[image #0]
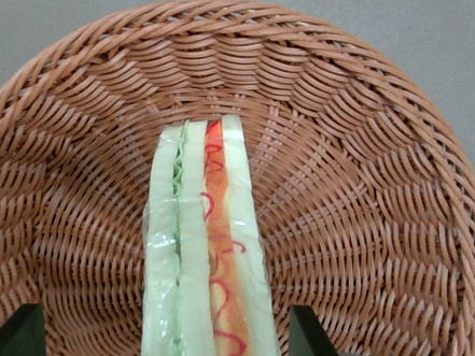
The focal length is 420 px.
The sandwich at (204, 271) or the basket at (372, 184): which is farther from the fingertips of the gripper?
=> The basket
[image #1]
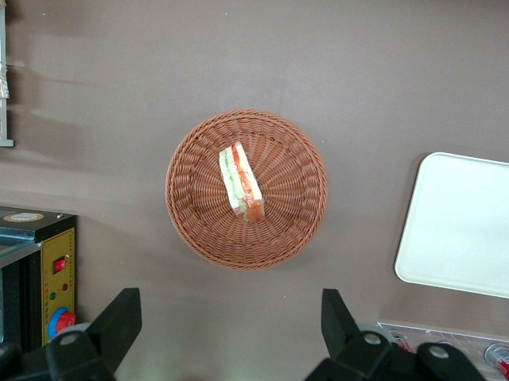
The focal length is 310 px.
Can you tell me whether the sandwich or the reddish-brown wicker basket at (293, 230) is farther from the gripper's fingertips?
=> The reddish-brown wicker basket
